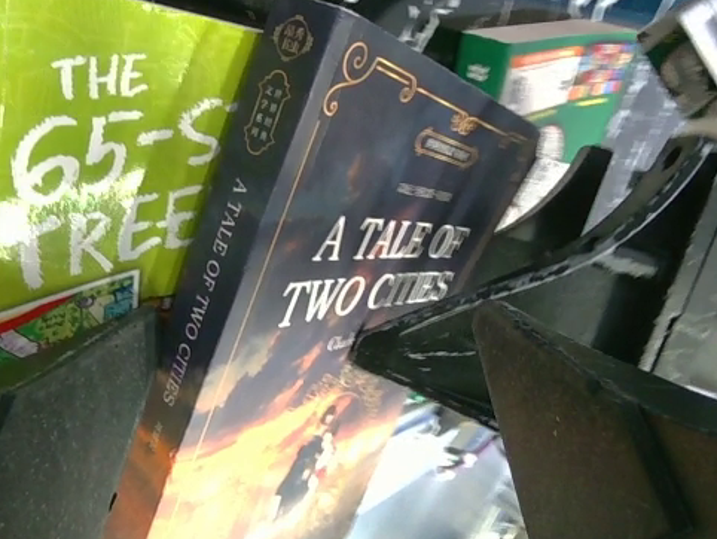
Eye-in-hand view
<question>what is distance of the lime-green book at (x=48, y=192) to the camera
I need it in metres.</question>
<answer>0.105 metres</answer>
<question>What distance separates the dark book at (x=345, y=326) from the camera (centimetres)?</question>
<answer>17.6 centimetres</answer>
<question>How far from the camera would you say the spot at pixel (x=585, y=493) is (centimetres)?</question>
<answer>9.5 centimetres</answer>
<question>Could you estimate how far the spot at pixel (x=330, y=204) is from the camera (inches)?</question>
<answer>5.7 inches</answer>
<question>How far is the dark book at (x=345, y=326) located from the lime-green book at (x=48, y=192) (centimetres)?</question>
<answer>9.5 centimetres</answer>
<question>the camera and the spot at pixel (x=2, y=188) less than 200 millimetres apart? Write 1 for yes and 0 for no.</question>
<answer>1</answer>
